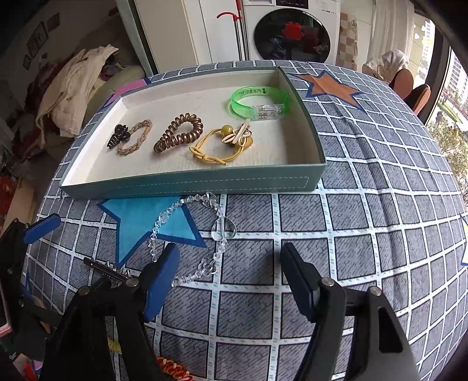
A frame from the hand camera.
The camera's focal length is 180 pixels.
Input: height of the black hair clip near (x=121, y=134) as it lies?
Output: 2.2 cm.
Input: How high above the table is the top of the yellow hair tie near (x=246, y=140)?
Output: 1.9 cm.
